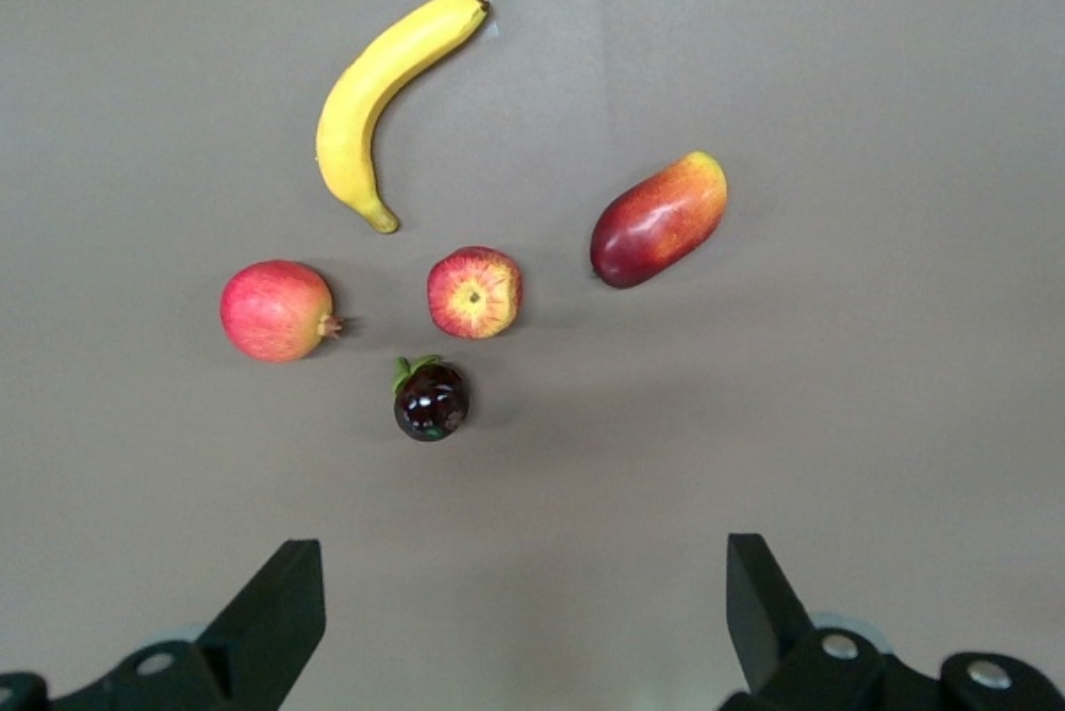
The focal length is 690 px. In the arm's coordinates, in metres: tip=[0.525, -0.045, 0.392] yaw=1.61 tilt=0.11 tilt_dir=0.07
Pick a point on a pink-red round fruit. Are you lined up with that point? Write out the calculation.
Pink-red round fruit: pixel (277, 307)
Spot straight below the gripper: (557, 271)
Offset right in the image ≈ -0.201 m
Offset up in the image ≈ -0.010 m
Image right, in the arm's axes = (cos(yaw), sin(yaw)) = (cos(1.61), sin(1.61)) = (-0.039, 0.999)
Image up, in the arm's axes = (-sin(yaw), cos(yaw)) = (-0.999, -0.039)
Move = offset right × image right + offset up × image up = -0.201 × (-0.039, 0.999) + (-0.010) × (-0.999, -0.039) = (0.018, -0.200) m
Target = tip + move = (0.525, -0.045) + (0.018, -0.200) = (0.543, -0.245) m
Distance to move = √(0.018² + (-0.200)²) = 0.201 m
Lined up (within 0.02 m)? 0.201 ≥ 0.02, so no
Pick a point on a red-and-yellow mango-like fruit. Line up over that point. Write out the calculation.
Red-and-yellow mango-like fruit: pixel (663, 218)
Spot straight below the gripper: (557, 271)
Offset right in the image ≈ 0.078 m
Offset up in the image ≈ 0.045 m
Image right, in the arm's axes = (cos(yaw), sin(yaw)) = (cos(1.61), sin(1.61)) = (-0.039, 0.999)
Image up, in the arm's axes = (-sin(yaw), cos(yaw)) = (-0.999, -0.039)
Move = offset right × image right + offset up × image up = 0.078 × (-0.039, 0.999) + 0.045 × (-0.999, -0.039) = (-0.048, 0.076) m
Target = tip + move = (0.525, -0.045) + (-0.048, 0.076) = (0.477, 0.031) m
Distance to move = √((-0.048)² + 0.076²) = 0.090 m
Lined up to begin with (within 0.02 m)? 0.090 ≥ 0.02, so no
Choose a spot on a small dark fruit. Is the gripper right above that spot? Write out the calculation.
Small dark fruit: pixel (431, 390)
Spot straight below the gripper: (557, 271)
Offset right in the image ≈ -0.098 m
Offset up in the image ≈ -0.082 m
Image right, in the arm's axes = (cos(yaw), sin(yaw)) = (cos(1.61), sin(1.61)) = (-0.039, 0.999)
Image up, in the arm's axes = (-sin(yaw), cos(yaw)) = (-0.999, -0.039)
Move = offset right × image right + offset up × image up = -0.098 × (-0.039, 0.999) + (-0.082) × (-0.999, -0.039) = (0.086, -0.095) m
Target = tip + move = (0.525, -0.045) + (0.086, -0.095) = (0.611, -0.140) m
Distance to move = √(0.086² + (-0.095)²) = 0.128 m
Lined up (within 0.02 m)? 0.128 ≥ 0.02, so no
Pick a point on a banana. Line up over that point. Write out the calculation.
Banana: pixel (450, 18)
Spot straight below the gripper: (557, 271)
Offset right in the image ≈ -0.070 m
Offset up in the image ≈ 0.189 m
Image right, in the arm's axes = (cos(yaw), sin(yaw)) = (cos(1.61), sin(1.61)) = (-0.039, 0.999)
Image up, in the arm's axes = (-sin(yaw), cos(yaw)) = (-0.999, -0.039)
Move = offset right × image right + offset up × image up = -0.070 × (-0.039, 0.999) + 0.189 × (-0.999, -0.039) = (-0.186, -0.077) m
Target = tip + move = (0.525, -0.045) + (-0.186, -0.077) = (0.339, -0.122) m
Distance to move = √((-0.186)² + (-0.077)²) = 0.201 m
Lined up to begin with (within 0.02 m)? 0.201 ≥ 0.02, so no
